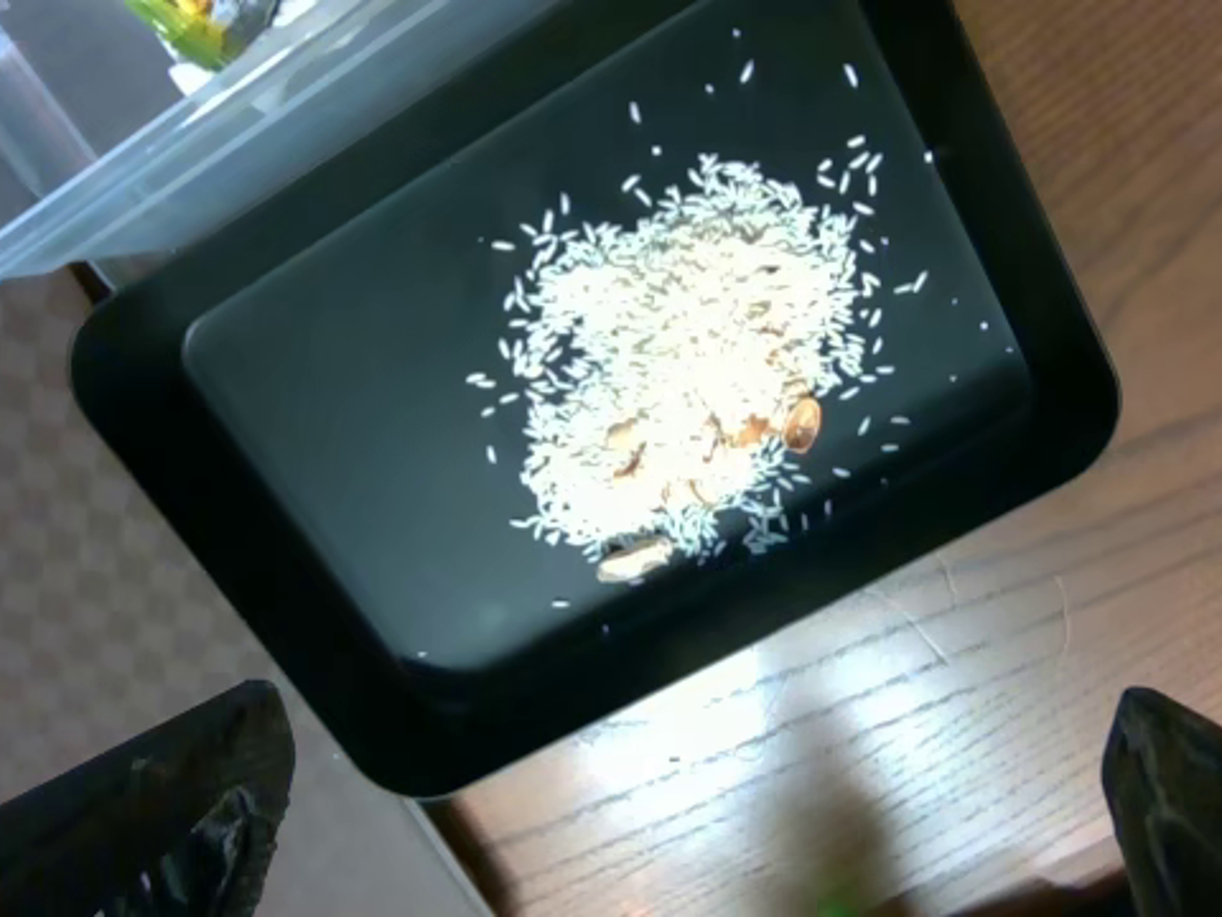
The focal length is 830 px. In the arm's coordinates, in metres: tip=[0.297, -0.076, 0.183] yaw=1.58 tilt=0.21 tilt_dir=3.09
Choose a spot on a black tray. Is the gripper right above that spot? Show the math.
Black tray: at (273, 365)
Spot straight below the gripper: (683, 434)
Offset right in the image ≈ -0.138 m
Offset up in the image ≈ 0.023 m
Image right, in the arm's axes = (cos(yaw), sin(yaw)) = (cos(1.58), sin(1.58)) = (-0.009, 1.000)
Image up, in the arm's axes = (-sin(yaw), cos(yaw)) = (-1.000, -0.009)
Move = offset right × image right + offset up × image up = -0.138 × (-0.009, 1.000) + 0.023 × (-1.000, -0.009) = (-0.022, -0.138) m
Goal = tip + move = (0.297, -0.076) + (-0.022, -0.138) = (0.275, -0.214) m
Length of the move = √((-0.022)² + (-0.138)²) = 0.140 m
Lined up (within 0.02 m)? 0.140 ≥ 0.02, so no
